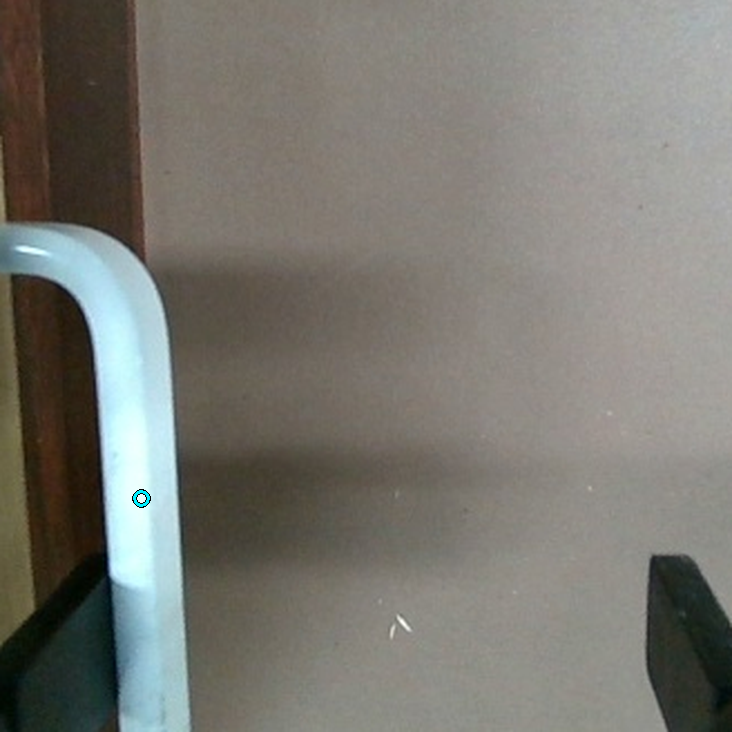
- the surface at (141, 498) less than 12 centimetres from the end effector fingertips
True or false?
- True.
